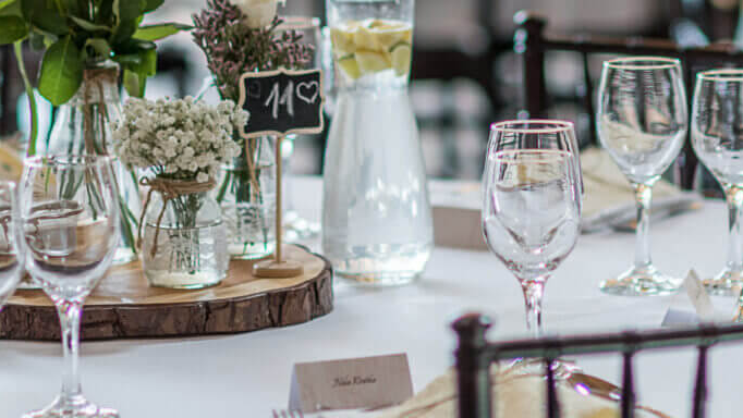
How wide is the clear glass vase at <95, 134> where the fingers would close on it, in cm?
about 8.4cm
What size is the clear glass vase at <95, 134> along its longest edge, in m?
about 0.169m
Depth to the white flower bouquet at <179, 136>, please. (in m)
about 2.301m
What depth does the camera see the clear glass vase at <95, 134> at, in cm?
about 244.3cm
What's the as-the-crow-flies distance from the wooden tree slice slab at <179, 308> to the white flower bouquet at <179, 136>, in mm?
about 152mm
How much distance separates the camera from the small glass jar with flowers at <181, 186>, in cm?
about 235.2cm
